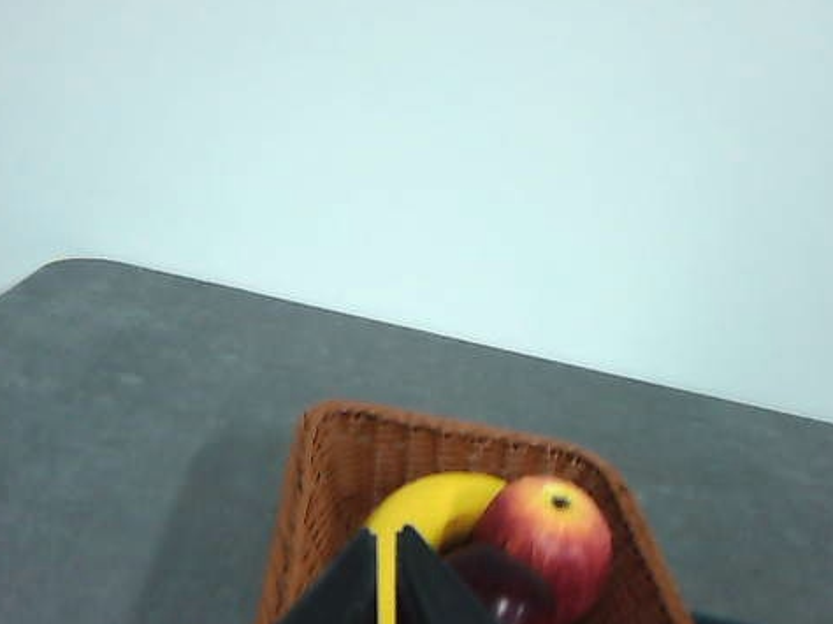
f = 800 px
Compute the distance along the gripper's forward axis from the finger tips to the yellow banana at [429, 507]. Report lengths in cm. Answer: Looks like 26.2 centimetres.
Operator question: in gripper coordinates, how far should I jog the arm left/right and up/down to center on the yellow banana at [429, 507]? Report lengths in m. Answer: Move the gripper 0.021 metres to the right and 0.150 metres down.
